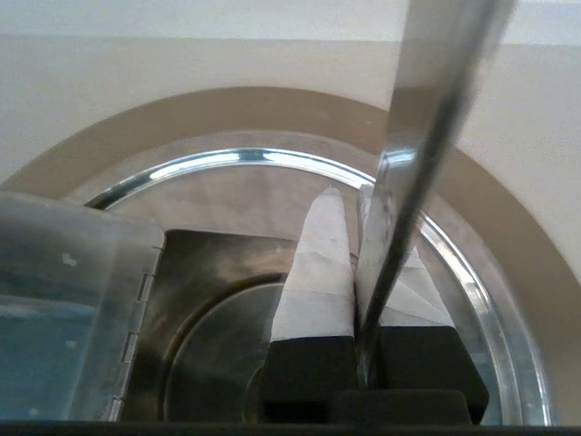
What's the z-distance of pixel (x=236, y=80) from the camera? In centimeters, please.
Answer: 23.1 cm
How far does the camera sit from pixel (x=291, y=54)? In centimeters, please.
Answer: 23.4 cm
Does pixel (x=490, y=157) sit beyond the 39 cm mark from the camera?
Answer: no
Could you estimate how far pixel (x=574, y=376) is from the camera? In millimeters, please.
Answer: 159 mm
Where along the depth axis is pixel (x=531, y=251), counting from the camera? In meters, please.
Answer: 0.180 m
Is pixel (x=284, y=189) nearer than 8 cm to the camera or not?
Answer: no
